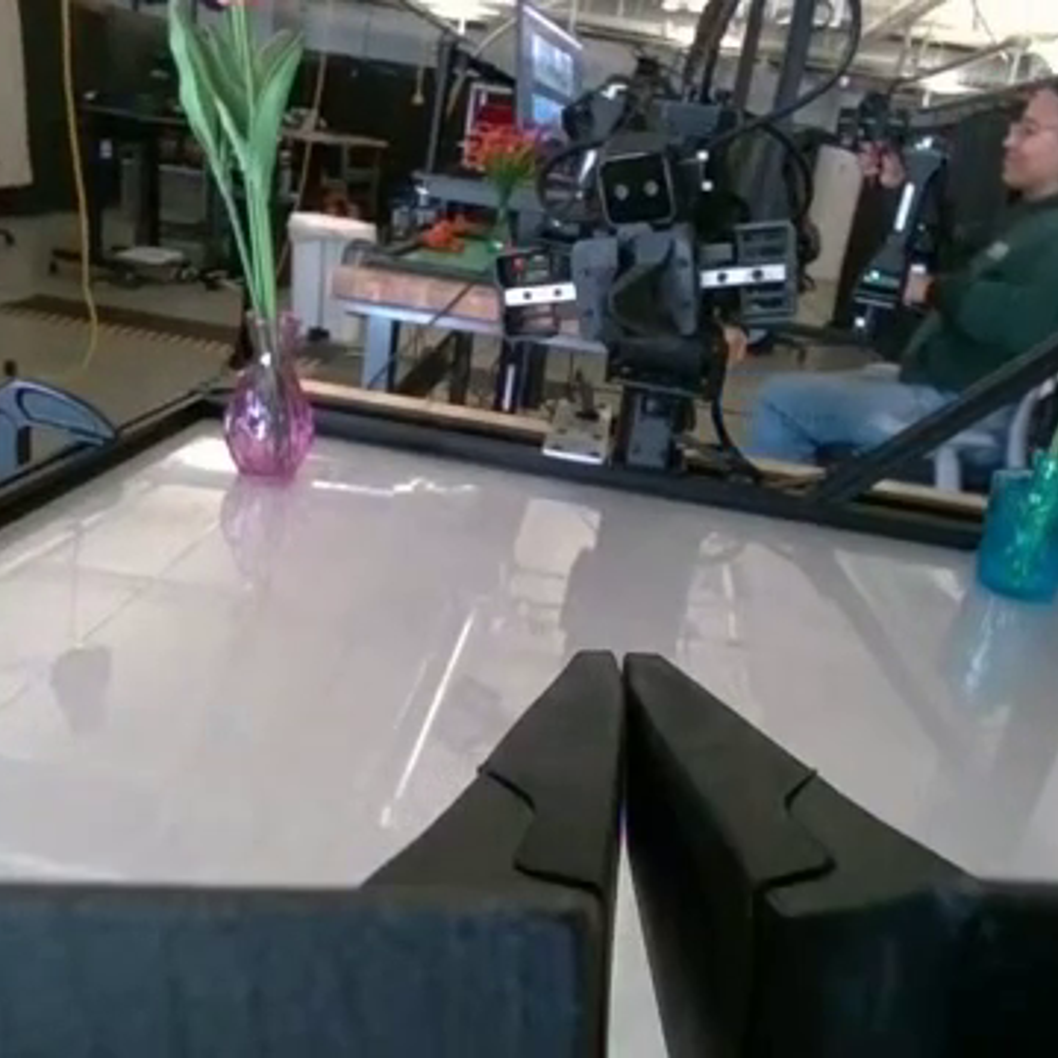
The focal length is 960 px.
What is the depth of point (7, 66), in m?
4.88
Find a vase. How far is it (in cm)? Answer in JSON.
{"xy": [1041, 509], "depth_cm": 63.6}
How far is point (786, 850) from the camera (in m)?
0.06
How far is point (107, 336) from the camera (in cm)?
430.5
